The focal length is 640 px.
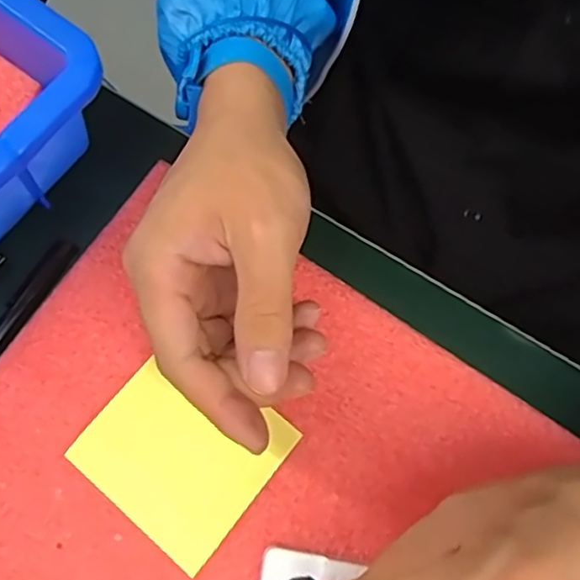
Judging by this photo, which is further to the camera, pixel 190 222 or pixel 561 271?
pixel 561 271

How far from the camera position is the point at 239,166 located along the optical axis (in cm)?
25.1

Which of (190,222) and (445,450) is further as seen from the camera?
(445,450)

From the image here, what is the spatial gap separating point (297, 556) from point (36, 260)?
0.18 metres

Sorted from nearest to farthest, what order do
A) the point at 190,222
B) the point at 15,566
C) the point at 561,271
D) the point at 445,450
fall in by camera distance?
the point at 190,222 < the point at 15,566 < the point at 445,450 < the point at 561,271

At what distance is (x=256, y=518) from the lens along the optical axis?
11.39 inches

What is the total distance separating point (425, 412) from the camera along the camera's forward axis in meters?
0.31

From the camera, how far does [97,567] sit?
0.28m

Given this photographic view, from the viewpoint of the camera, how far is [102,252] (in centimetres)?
30.9

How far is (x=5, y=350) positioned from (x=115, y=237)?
2.95 inches

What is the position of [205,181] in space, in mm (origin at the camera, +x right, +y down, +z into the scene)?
(-34, -43, 249)

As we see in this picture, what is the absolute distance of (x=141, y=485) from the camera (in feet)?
0.94

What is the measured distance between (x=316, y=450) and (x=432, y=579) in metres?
0.10

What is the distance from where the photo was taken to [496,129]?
40.5cm

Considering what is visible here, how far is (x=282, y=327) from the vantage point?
24.8 cm

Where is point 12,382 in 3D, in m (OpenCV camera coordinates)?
(-0.128, 0.043, 0.288)

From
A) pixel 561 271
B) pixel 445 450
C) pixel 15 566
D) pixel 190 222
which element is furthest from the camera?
pixel 561 271

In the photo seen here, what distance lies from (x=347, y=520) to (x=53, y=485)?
0.426 ft

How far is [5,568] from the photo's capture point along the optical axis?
27.1 centimetres

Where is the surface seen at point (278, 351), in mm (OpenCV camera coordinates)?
(-5, 23, 247)

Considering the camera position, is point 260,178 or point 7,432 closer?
point 260,178

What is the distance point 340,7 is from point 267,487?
0.813 ft

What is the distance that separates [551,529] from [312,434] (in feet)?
0.37
